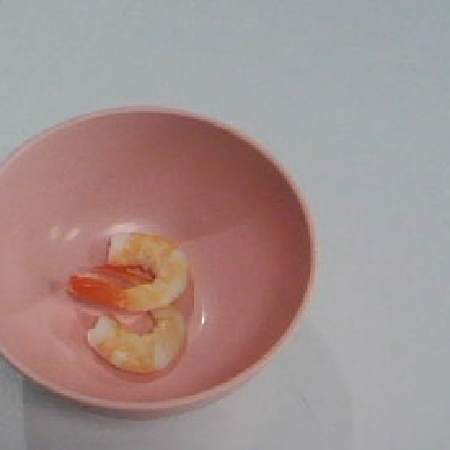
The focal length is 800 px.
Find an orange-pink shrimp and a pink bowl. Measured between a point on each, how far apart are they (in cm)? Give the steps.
Orange-pink shrimp: at (145, 276), depth ≈ 34.9 cm
Pink bowl: at (167, 172), depth ≈ 34.8 cm
Gap across the image ≈ 4.6 cm
Depth gap = 34.9 - 34.8 = 0.1 cm
Distance = √(gap across the image² + depth gap²) = √(4.6² + 0.1²) = 4.6 cm
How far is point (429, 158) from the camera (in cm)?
39.0
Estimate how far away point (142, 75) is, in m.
0.42
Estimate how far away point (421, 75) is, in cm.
41.5
